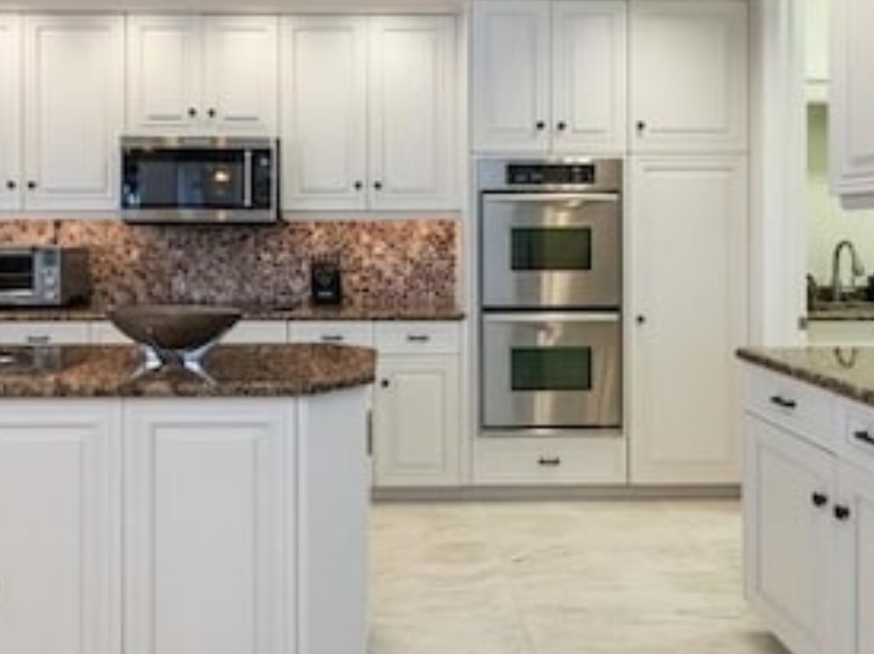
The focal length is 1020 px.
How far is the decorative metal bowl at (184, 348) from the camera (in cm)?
256.6
